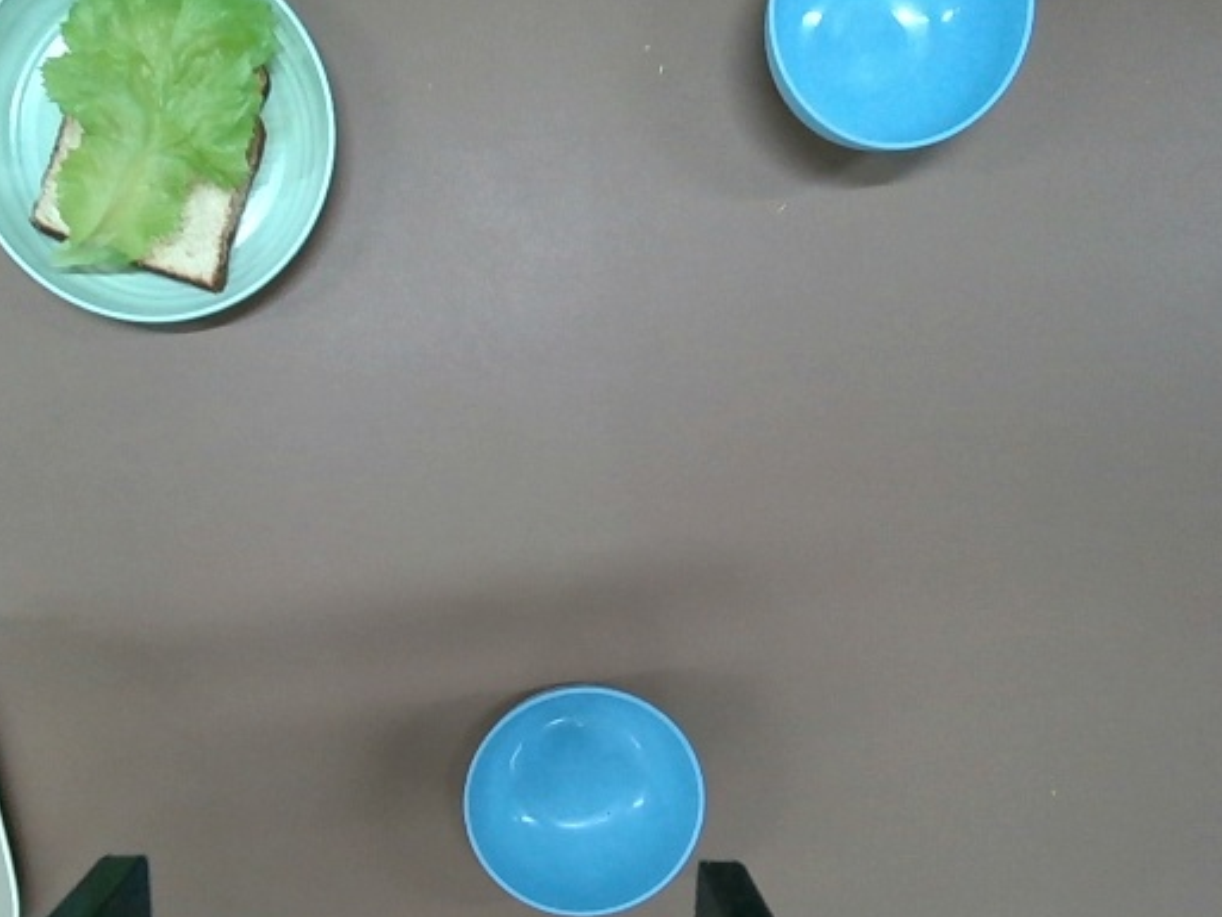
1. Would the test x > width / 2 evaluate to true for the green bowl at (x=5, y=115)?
No.
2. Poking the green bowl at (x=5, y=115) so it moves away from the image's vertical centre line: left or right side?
Right.
